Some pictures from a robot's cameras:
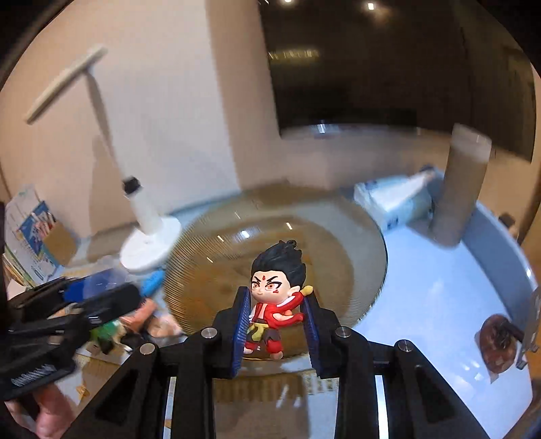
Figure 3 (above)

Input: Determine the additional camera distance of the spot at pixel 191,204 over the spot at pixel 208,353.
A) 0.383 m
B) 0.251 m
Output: A
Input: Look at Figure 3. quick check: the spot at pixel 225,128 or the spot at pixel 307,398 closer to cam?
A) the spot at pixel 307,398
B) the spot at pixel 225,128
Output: A
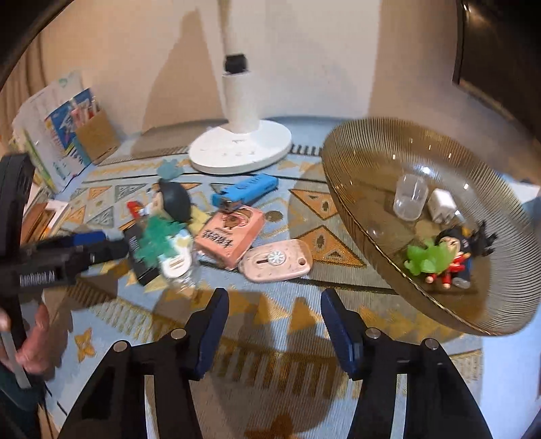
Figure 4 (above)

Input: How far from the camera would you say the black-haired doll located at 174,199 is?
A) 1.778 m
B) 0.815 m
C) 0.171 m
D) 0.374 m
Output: C
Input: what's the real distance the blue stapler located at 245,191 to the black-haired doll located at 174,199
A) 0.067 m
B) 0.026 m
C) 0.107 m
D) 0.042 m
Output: A
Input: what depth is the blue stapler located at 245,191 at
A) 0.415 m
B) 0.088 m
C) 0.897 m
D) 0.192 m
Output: D
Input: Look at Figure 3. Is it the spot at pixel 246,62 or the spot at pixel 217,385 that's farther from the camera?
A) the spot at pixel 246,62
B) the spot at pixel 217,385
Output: A
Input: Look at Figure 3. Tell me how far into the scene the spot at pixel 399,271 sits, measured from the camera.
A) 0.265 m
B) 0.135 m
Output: A
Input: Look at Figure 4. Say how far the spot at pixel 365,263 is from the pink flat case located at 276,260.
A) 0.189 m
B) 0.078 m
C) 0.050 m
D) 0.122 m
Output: B
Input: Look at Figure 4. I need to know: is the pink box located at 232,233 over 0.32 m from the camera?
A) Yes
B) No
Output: B
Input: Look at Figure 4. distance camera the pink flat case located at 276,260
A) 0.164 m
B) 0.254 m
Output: A
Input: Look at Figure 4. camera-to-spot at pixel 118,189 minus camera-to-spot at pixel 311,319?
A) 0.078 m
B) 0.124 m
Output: B
